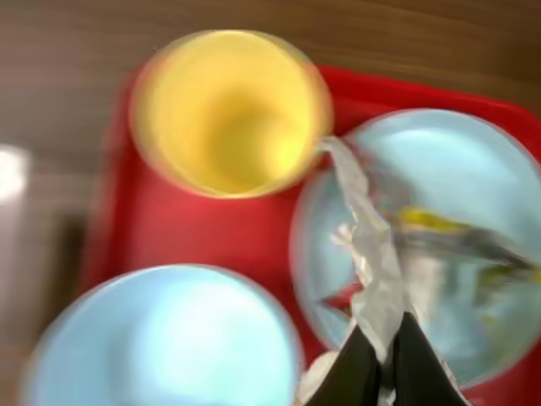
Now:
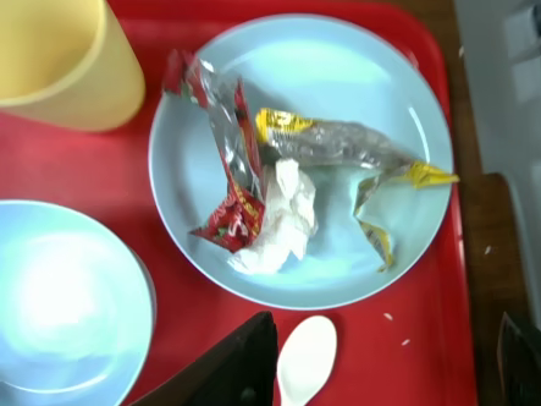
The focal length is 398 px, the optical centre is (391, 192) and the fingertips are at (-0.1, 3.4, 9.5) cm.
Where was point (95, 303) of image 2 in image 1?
[227, 353]
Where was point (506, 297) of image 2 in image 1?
out of view
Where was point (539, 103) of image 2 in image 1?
out of view
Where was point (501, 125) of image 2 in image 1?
out of view
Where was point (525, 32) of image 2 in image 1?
out of view
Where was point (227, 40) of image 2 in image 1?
[382, 125]
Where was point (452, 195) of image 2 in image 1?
out of view
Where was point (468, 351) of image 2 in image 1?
out of view
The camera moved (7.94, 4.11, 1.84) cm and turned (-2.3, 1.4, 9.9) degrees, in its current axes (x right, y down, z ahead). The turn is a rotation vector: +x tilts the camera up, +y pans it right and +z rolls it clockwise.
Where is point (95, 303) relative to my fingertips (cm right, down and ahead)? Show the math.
Same point in image 1: (227, 353)
Lens distortion: small
Without the rotation = (227, 353) rotated by (2.3, -1.4, -9.9) degrees = (247, 362)
Shift in x = 247 − 95 = 152 px
Pixels from centre = 247 − 391 = -144 px
Depth = (focal length × move right − pixels from centre × move ahead) / shift = (398 × 7.94 − (-144) × 1.84) / 152 = (3160.12 − (-264.96)) / 152 = 3425.08 / 152 = 22.5 cm
Right of the camera ≈ -17.0 cm
Down from the camera ≈ 6.4 cm
From the fingertips = (right, down, depth) − fingertips = (-17.0, 6.4, 22.5) − (-0.1, 3.4, 9.5) = (-16.9, 3.0, 13.0) cm
Between the fingers? no
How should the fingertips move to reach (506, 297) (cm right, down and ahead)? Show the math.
Same point in image 1: out of view, so can't triangulate
Estimated depth ≈ 29.3 cm
Right of the camera = (x − centre x) × depth / focal length = (506 − 391) × 29.3 / 398 = 8.5 cm
Down from the camera = (y − centre y) × depth / focal length = (297 − 192) × 29.3 / 398 = 7.7 cm
From the fingertips = (right, down, depth) − fingertips = (8.5, 7.7, 29.3) − (-0.1, 3.4, 9.5) = (8.6, 4.3, 19.8) cm
Between the fingers? no
